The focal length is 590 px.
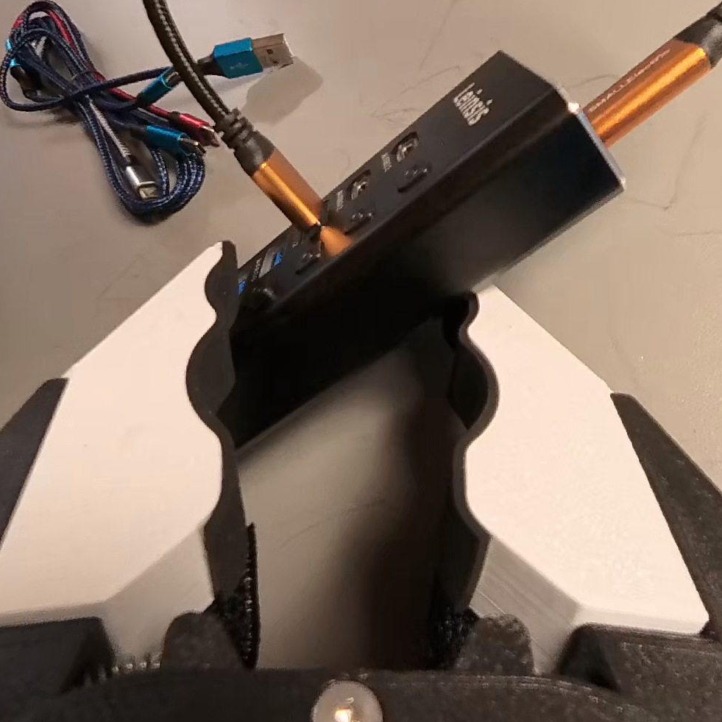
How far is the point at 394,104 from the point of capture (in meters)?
0.189

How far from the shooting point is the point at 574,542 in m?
0.073

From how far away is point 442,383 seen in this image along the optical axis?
15.9 centimetres

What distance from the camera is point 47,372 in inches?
9.02

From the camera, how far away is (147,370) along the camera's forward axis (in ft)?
0.312

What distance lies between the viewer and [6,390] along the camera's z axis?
237 millimetres

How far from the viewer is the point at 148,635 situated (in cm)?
6.8
